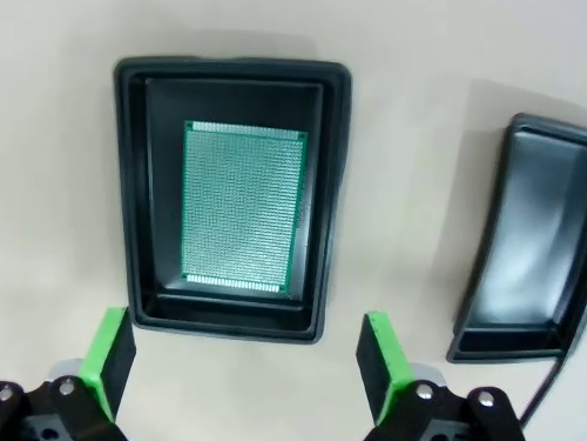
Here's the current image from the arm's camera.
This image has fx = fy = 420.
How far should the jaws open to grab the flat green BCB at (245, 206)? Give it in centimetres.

Approximately 8.0 cm.

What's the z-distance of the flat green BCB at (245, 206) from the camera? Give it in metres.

Approximately 0.287 m.

